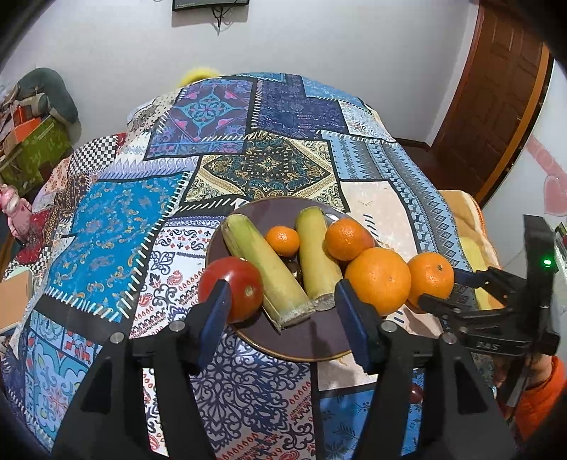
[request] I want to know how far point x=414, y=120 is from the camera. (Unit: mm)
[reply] About 1590 mm.
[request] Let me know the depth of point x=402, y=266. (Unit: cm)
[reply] It's roughly 17.2 cm from the lens.
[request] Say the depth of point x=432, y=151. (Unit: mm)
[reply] Around 1758 mm.
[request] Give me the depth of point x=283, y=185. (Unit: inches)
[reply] Around 11.9 in.
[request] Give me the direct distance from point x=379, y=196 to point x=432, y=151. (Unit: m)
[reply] I get 2.129 m.
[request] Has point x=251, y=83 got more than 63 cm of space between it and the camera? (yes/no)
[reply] No.
